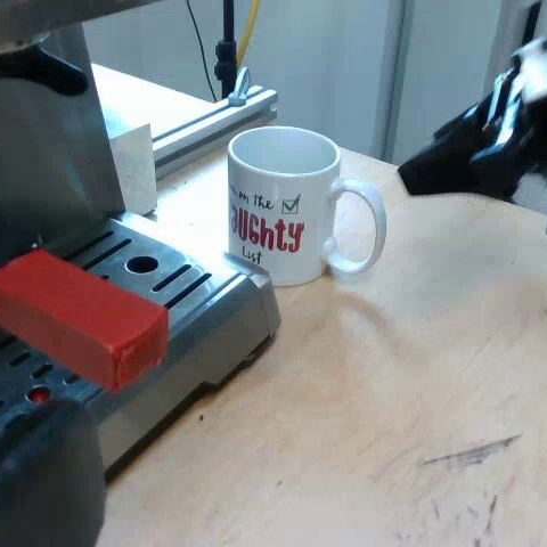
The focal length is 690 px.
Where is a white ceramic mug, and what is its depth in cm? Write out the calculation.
Position in the image: (287, 187)
Edges: (230, 207), (382, 204)
Apparent span = √((382 - 230)² + (207 - 204)²) = 152 px
True span ≈ 10.9 cm
Distance from the camera = focal length · true span / apparent span = 690 · 10.9 / 152 = 49.5 cm
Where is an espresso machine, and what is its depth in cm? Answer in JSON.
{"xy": [39, 193], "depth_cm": 41.3}
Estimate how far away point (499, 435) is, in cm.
41.7
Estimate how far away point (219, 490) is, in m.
0.37
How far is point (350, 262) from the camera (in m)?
0.54
